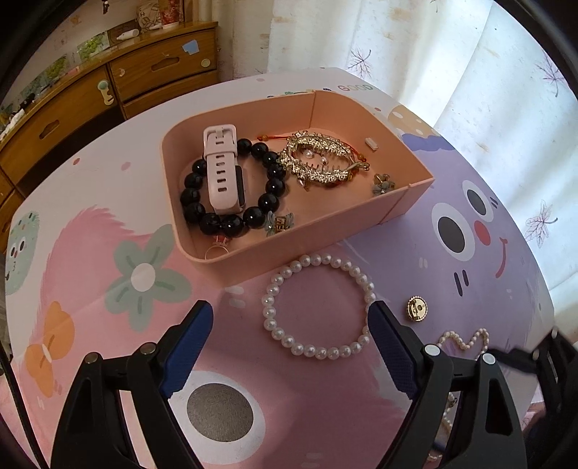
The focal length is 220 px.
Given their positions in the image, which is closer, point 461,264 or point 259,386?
point 259,386

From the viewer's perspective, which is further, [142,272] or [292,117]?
[292,117]

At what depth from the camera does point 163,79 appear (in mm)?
458

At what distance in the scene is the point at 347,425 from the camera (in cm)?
10.3

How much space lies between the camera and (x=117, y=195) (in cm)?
15.8

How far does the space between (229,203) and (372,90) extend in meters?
0.36

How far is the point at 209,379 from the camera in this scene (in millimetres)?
110

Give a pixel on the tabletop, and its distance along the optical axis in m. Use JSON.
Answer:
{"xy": [108, 224], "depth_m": 0.145}

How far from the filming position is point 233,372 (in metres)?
0.11

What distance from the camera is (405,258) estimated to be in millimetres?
160

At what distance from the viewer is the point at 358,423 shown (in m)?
0.10

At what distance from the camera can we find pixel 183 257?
14.2 cm

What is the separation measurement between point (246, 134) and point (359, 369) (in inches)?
8.25

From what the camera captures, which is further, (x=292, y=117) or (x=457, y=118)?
(x=457, y=118)

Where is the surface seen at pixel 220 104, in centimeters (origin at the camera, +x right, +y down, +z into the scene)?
(-8.4, -17.6, 23.0)

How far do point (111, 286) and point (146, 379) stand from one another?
0.11 m

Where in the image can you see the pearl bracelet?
(318,306)

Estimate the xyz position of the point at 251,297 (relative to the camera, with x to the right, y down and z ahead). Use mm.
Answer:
(-23, 33, 136)

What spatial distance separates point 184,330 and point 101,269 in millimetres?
115

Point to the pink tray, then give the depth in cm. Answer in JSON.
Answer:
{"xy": [253, 258], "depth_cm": 11.4}
